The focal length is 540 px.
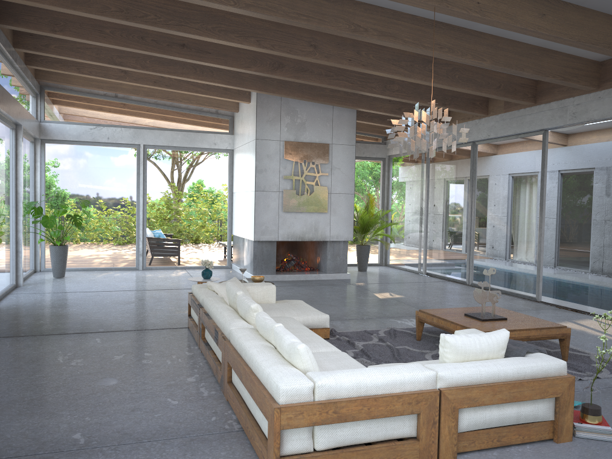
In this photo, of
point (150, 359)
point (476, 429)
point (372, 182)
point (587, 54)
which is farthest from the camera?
point (372, 182)

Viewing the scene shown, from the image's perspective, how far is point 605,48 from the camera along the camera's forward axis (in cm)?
584

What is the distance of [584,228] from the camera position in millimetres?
12911

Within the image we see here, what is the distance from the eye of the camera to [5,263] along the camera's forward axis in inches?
325

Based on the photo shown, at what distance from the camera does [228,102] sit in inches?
449

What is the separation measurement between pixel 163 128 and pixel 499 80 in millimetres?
6872

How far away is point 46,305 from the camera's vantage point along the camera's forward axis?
7396mm

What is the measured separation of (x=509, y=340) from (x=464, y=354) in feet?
2.05

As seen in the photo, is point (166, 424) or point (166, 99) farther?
point (166, 99)

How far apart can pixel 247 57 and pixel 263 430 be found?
634cm

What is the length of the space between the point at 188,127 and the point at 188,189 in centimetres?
135

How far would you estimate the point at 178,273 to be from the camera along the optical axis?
36.1 feet

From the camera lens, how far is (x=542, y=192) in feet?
28.0

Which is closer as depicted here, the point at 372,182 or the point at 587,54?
the point at 587,54

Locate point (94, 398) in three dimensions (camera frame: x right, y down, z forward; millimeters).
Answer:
(-1560, 1245, 3946)

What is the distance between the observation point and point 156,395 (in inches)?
158

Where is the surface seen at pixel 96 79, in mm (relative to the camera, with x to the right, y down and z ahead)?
(-4116, -2956, 10540)

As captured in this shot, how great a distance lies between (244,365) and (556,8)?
487cm

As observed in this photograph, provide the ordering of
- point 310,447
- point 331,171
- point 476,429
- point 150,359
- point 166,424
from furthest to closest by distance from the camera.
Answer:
point 331,171, point 150,359, point 166,424, point 476,429, point 310,447

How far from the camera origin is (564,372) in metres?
3.38

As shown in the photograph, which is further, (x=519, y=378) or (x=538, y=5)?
(x=538, y=5)

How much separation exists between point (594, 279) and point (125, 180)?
10.2 metres

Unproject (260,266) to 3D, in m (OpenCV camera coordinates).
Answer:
(-0.88, 0.72, 10.31)
